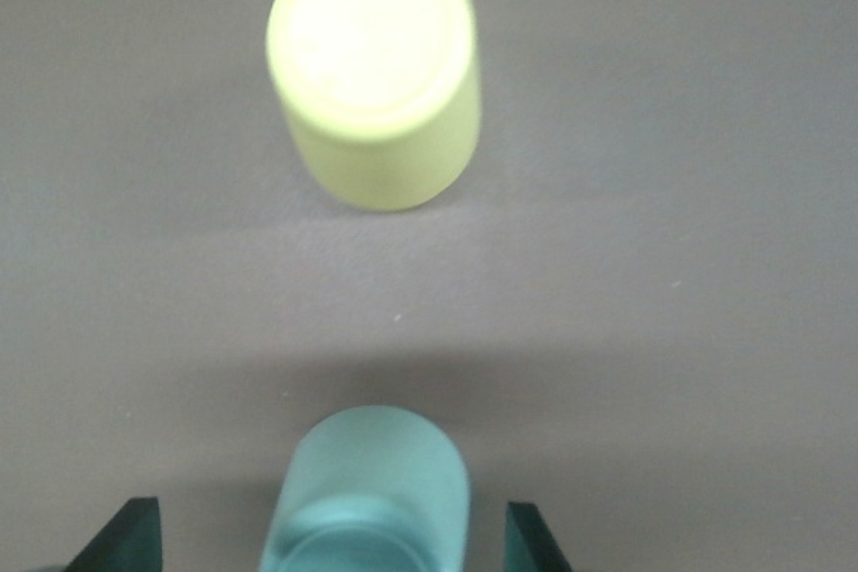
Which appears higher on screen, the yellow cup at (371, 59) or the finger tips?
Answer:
the yellow cup at (371, 59)
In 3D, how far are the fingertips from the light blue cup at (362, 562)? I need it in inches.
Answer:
0.6
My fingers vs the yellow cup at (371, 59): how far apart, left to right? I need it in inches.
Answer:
right by 0.4
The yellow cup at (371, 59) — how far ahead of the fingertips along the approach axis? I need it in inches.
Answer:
0.2
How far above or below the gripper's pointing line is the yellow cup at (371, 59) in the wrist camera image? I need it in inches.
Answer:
up by 4.9
